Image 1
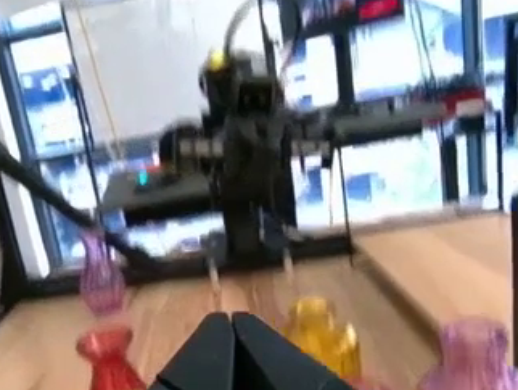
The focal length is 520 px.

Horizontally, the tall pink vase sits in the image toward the left.
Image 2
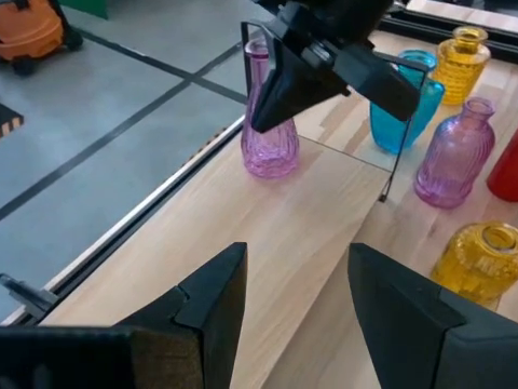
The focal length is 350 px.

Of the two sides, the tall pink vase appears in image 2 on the right.
